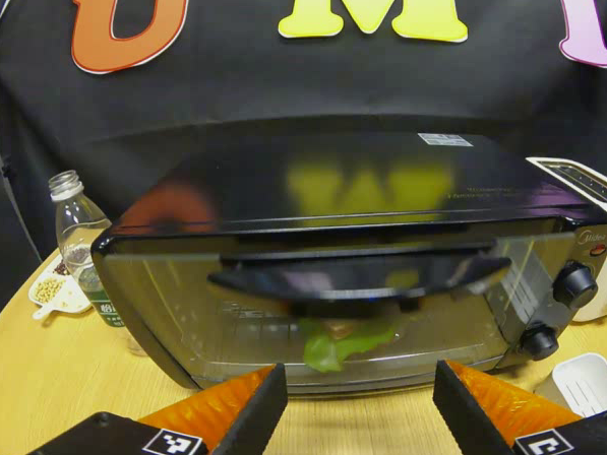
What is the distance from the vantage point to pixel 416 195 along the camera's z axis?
0.170 meters

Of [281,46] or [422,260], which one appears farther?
[281,46]

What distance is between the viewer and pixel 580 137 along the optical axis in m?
0.484

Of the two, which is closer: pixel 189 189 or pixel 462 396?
pixel 462 396

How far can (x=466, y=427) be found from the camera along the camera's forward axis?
0.281ft

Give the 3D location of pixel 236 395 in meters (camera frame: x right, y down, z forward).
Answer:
(-0.031, 0.076, 0.114)

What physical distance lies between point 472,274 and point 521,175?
0.377 ft

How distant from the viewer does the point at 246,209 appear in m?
0.169

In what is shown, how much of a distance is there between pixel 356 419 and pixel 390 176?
22.0 centimetres

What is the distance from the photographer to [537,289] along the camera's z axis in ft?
0.541

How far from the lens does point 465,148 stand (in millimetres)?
249

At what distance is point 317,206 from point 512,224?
103mm

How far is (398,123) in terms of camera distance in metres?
0.518

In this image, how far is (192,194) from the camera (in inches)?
7.73

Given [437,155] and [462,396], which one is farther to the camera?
[437,155]

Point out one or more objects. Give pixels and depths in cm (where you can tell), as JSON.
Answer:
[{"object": "sandwich", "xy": [334, 345], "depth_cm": 20.7}, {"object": "black electric oven", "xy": [348, 266], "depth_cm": 14.9}, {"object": "water bottle", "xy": [76, 231]}]

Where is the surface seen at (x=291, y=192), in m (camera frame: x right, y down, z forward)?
(-0.007, -0.023, 0.184)

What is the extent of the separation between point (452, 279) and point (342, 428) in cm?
18.2
